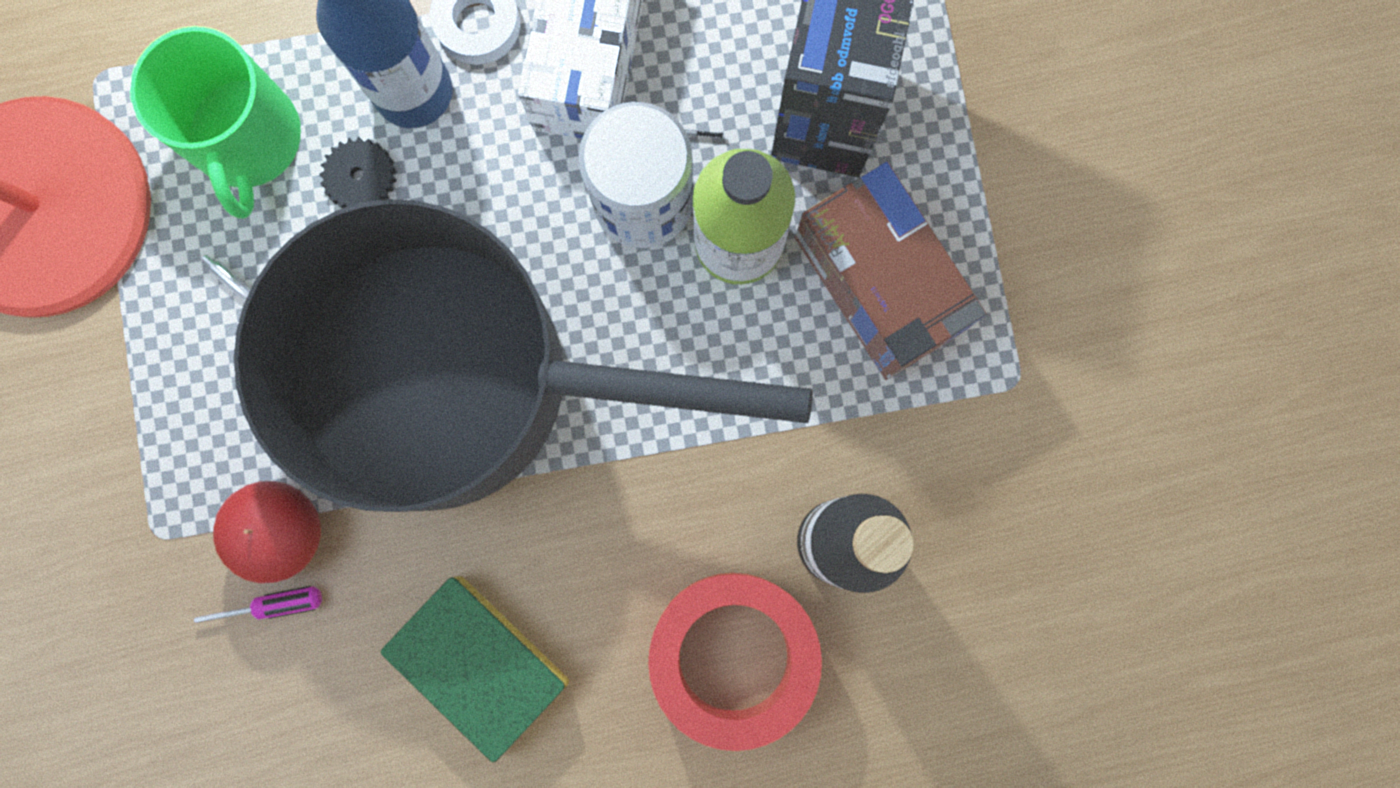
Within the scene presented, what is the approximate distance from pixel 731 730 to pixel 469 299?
0.355 metres

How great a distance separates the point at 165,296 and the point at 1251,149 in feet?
2.633

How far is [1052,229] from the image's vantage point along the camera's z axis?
3.062ft

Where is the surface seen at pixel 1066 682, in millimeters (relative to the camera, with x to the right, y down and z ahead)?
(258, 203, 897)

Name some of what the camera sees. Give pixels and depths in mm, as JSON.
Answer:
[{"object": "bottle", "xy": [742, 215], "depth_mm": 786}, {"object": "mug", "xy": [206, 102], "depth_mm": 940}]

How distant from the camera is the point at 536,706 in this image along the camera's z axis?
0.863m

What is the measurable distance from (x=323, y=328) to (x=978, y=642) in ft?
1.703

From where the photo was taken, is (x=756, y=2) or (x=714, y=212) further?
(x=756, y=2)

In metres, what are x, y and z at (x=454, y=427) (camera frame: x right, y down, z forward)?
(-0.176, 0.024, 0.913)

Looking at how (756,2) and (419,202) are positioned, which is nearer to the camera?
(419,202)

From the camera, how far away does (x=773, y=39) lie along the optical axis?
94.8 cm

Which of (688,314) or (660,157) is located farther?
(688,314)

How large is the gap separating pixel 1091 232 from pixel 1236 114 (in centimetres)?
14.2

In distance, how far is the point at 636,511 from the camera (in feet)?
2.990

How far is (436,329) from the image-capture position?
921mm

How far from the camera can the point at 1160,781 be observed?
2.919ft

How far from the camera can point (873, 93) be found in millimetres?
770

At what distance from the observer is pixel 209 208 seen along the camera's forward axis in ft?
3.067
